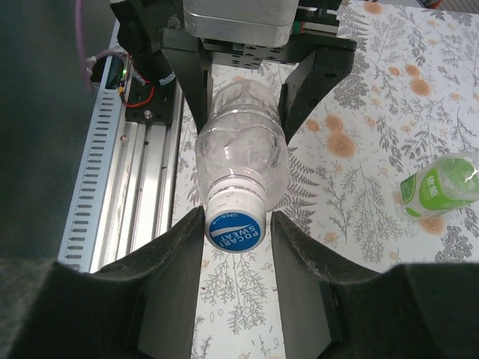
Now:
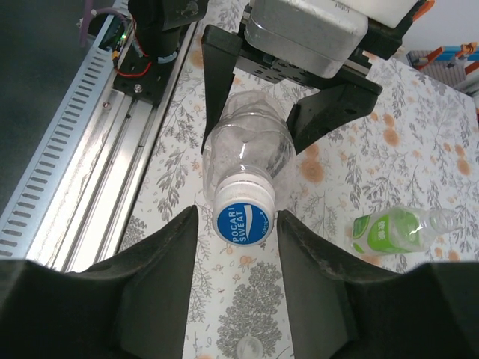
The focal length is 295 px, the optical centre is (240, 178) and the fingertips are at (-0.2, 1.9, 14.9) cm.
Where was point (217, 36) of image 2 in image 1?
[172, 37]
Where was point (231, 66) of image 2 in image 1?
[200, 63]
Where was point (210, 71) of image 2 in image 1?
[181, 74]
